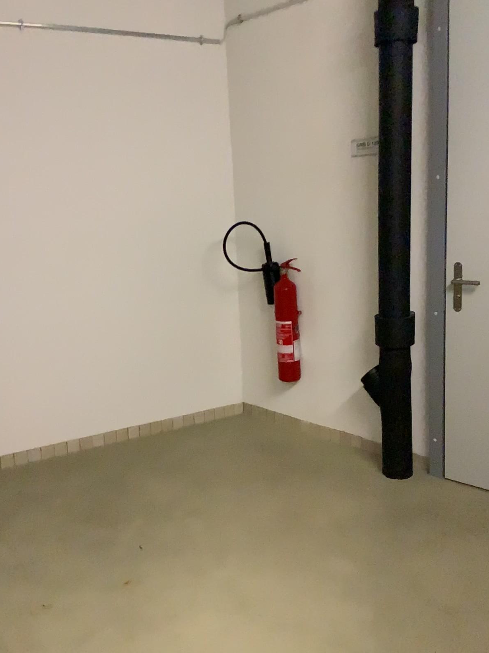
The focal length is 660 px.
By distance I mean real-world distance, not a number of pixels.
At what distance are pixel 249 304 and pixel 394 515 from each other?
1.73 metres

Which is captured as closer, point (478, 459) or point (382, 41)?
point (382, 41)

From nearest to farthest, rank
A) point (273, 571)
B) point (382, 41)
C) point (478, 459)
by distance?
point (273, 571) → point (382, 41) → point (478, 459)

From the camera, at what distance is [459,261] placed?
10.0 feet

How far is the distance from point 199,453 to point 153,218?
55.7 inches

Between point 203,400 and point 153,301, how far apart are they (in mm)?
755

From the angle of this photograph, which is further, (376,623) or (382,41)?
(382,41)

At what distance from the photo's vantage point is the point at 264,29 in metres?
3.73

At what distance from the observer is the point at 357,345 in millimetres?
3672

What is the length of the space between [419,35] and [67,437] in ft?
9.33

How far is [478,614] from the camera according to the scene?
2.29m

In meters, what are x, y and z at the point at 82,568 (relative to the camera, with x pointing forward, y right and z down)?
(2.69, -0.66, 0.98)

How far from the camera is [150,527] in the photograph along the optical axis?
299cm

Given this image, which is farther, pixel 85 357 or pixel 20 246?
pixel 85 357

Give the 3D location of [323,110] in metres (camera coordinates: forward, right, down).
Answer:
(3.51, 0.43, -1.17)

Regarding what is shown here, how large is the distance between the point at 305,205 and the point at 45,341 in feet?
5.48

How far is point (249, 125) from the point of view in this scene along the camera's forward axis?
3944 mm

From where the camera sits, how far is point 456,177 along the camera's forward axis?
2.99 m

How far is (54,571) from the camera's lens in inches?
105

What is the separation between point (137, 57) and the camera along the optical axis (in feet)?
12.2

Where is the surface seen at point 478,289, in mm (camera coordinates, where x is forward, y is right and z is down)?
(3029, 1076, -171)

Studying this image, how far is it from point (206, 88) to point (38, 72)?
101 centimetres

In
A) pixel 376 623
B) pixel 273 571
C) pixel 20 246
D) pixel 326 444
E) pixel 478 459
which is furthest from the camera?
pixel 326 444
